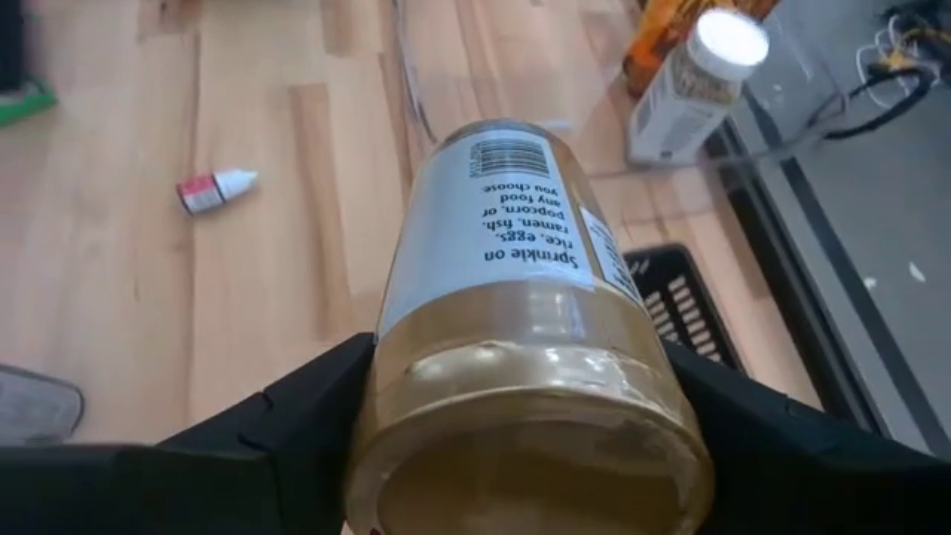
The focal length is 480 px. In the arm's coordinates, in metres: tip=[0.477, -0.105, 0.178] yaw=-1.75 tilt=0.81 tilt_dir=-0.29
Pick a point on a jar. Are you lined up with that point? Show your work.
Jar: pixel (505, 254)
Going straight down, the gripper lands at: (518, 351)
Offset right in the picture ≈ -0.008 m
Offset up in the picture ≈ 0.008 m
Picture right, in the arm's axes = (cos(yaw), sin(yaw)) = (cos(-1.75), sin(-1.75)) = (-0.178, -0.984)
Picture up, in the arm's axes = (-sin(yaw), cos(yaw)) = (0.984, -0.178)
Move = offset right · picture right + offset up · picture up = -0.008 · (-0.178, -0.984) + 0.008 · (0.984, -0.178) = (0.009, 0.006) m
Goal = tip + move = (0.477, -0.105) + (0.009, 0.006) = (0.486, -0.099) m
Distance to move = √(0.009² + 0.006²) = 0.011 m
Lined up (within 0.02 m)? 0.011 < 0.02, so yes
